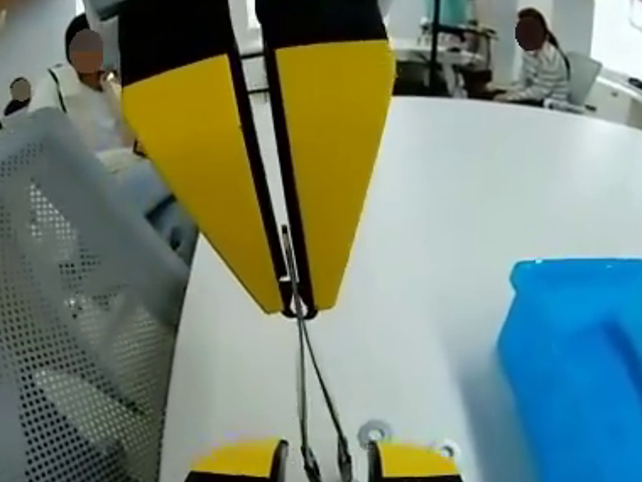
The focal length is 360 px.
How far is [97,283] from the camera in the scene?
0.183 meters

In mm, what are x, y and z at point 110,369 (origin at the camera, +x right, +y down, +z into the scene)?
(-120, 71, 167)

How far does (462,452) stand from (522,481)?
0.035 meters

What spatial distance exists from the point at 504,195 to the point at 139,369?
0.351 metres

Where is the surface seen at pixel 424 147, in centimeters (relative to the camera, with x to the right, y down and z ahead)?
(13.2, -12.0, 43.1)

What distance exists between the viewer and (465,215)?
0.974 ft

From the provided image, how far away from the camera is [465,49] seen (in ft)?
6.277

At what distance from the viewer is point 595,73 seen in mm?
1532

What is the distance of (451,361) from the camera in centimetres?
17.7

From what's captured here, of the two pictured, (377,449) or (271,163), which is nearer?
(377,449)

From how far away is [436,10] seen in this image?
1.457m

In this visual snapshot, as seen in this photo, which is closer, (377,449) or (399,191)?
(377,449)

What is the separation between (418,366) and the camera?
176 millimetres

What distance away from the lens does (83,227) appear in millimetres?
184

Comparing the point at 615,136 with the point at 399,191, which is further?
the point at 615,136

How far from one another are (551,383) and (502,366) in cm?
5.1

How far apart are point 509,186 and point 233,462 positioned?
36.8 cm
